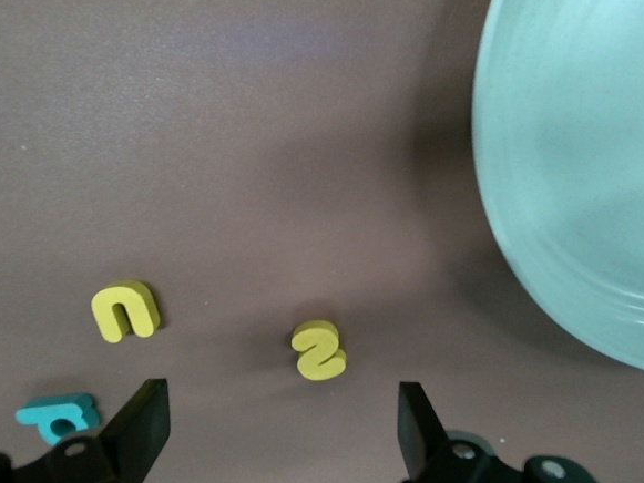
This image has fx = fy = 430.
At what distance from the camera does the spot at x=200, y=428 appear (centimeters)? 20.0 centimeters.
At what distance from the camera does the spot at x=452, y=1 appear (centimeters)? 14.4 centimeters.
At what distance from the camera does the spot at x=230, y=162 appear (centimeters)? 16.3 centimeters.
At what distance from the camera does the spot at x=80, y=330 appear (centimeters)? 18.6 centimeters.
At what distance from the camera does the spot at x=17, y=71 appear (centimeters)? 15.5 centimeters.
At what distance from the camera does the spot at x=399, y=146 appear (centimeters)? 15.9 centimeters.
